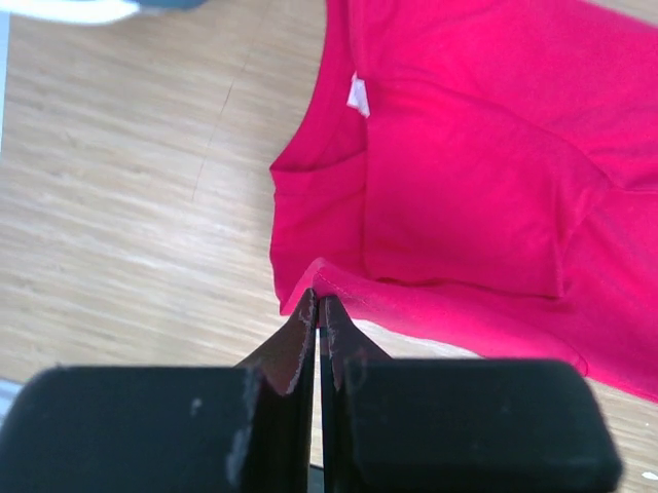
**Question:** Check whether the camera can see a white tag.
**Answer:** yes

